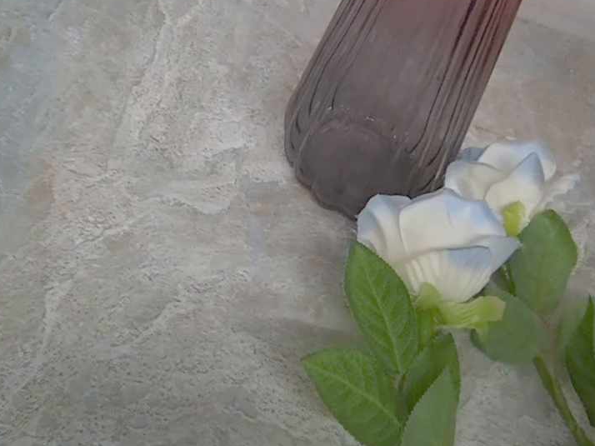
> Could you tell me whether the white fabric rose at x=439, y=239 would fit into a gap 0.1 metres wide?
Yes.
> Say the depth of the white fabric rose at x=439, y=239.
The camera is 10.4 inches from the white fabric rose at x=439, y=239.
